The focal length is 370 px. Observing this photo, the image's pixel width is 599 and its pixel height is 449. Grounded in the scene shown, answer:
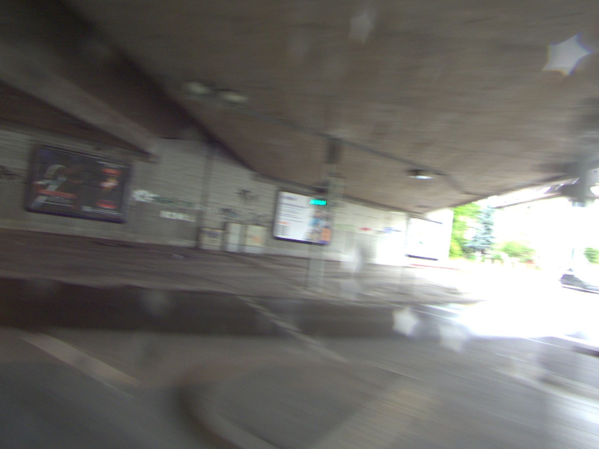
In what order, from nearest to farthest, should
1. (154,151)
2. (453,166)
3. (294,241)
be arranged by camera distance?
(453,166) < (154,151) < (294,241)

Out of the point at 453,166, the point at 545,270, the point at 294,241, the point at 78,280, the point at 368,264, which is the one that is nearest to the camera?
the point at 78,280

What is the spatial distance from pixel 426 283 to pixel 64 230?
15.6 m

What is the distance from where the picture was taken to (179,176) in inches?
718

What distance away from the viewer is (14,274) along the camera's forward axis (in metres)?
7.28

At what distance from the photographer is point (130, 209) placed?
56.3 feet

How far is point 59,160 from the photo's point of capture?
15668 mm

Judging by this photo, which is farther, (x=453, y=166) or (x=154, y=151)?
(x=154, y=151)

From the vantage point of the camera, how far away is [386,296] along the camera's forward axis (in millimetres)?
10867

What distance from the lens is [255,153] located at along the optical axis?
1486 cm

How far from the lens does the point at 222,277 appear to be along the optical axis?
10.3 metres

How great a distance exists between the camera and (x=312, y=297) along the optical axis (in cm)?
939

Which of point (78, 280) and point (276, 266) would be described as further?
point (276, 266)

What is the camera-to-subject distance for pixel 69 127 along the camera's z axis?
1408 cm

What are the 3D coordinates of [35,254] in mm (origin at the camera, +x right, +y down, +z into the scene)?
(-6782, 759, 9353)

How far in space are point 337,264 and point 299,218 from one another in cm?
348

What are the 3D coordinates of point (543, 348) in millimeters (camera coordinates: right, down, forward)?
(4360, 2136, 6646)

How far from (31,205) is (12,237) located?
10.3ft

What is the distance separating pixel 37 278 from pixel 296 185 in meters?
15.4

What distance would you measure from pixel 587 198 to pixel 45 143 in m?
18.1

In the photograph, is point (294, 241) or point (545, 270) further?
point (545, 270)

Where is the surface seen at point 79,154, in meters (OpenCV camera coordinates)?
(-9.56, -2.92, 15.96)

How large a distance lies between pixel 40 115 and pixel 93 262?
22.0ft
